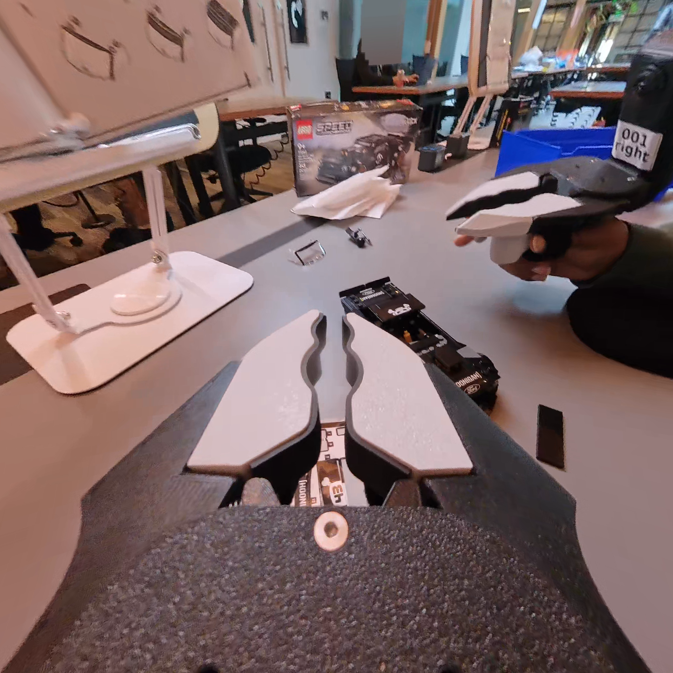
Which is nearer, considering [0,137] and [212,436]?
[212,436]

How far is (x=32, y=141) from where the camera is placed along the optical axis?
17.1 cm

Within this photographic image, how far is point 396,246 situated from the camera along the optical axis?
0.439 metres

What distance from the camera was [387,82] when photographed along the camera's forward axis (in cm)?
290.2

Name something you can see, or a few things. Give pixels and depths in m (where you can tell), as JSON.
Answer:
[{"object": "white paper bag", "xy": [349, 200], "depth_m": 0.515}, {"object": "grey table", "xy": [400, 255], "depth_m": 0.417}, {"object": "lego box", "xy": [353, 145], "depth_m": 0.568}, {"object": "black lego car", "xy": [419, 338]}]

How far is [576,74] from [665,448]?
7.372 metres

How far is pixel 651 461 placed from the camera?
0.195 meters

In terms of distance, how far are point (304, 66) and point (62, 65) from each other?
6.240 m

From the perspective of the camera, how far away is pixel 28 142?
17.0 cm

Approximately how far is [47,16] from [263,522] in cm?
31.4

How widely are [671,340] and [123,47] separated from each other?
0.499 meters

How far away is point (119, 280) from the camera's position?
1.219 feet

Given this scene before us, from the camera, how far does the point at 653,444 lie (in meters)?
0.203

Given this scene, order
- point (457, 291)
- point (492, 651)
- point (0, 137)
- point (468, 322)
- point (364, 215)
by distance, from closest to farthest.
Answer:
1. point (492, 651)
2. point (0, 137)
3. point (468, 322)
4. point (457, 291)
5. point (364, 215)

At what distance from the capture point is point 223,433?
0.230ft

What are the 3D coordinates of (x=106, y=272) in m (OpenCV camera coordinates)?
(-0.322, -0.089, 0.396)

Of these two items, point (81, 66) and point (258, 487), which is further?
point (81, 66)

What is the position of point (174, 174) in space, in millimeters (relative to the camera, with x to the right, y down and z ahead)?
(-959, -959, 1670)
